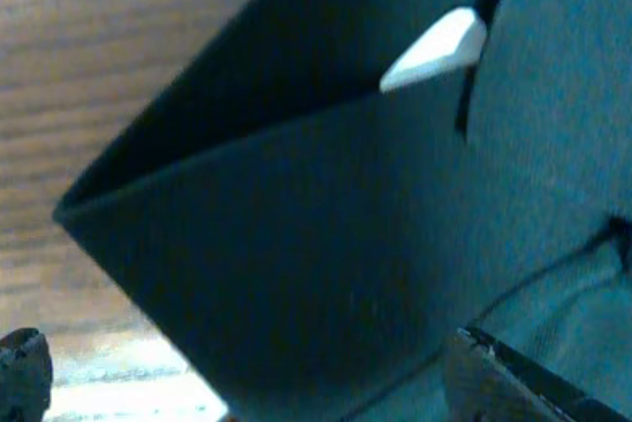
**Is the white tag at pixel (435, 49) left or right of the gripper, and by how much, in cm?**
4.6 centimeters right.

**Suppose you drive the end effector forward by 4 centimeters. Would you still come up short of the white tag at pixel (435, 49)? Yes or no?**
Yes.

